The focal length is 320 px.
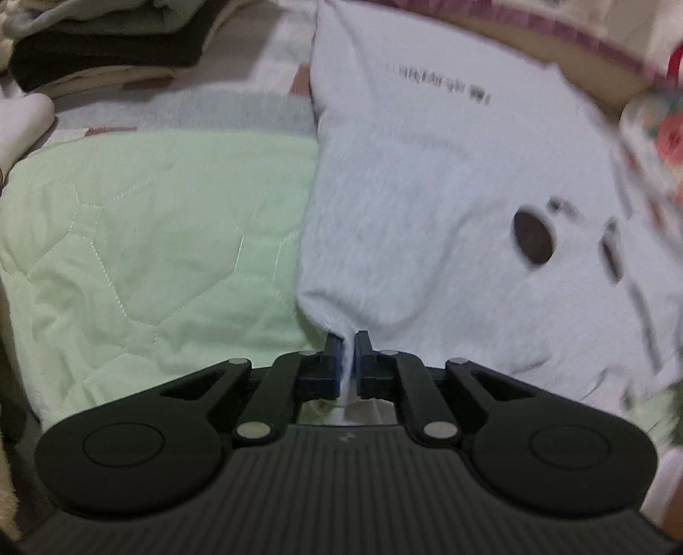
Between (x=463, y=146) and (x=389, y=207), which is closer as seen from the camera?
(x=389, y=207)

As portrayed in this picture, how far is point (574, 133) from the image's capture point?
37.3 centimetres

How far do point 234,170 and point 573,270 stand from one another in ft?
0.898

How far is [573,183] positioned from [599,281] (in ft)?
0.487

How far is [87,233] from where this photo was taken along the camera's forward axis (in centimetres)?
16.4

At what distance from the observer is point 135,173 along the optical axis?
18.6 centimetres

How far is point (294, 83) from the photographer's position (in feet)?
0.956

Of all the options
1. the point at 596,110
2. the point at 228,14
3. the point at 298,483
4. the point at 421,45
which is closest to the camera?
the point at 298,483

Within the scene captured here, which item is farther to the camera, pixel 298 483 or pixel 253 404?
pixel 253 404

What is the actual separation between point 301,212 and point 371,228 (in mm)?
44

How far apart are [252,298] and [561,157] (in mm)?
393

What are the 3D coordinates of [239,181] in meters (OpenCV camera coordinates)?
(-0.070, -0.054, 0.197)

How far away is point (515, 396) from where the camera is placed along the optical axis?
0.074 meters

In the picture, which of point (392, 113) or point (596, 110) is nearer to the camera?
point (392, 113)

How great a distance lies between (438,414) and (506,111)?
0.404 m

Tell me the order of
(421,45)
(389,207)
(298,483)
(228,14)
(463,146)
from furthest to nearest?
1. (421,45)
2. (228,14)
3. (463,146)
4. (389,207)
5. (298,483)

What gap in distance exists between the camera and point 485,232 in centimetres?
20.7

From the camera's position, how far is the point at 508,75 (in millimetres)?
406

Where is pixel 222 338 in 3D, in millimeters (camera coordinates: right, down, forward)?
(-68, 41, 162)

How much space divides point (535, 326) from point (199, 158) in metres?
0.261

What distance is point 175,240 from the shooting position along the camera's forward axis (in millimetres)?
173

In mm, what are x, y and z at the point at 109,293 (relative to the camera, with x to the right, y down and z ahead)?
(-146, 18, 157)

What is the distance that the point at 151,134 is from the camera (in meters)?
0.204
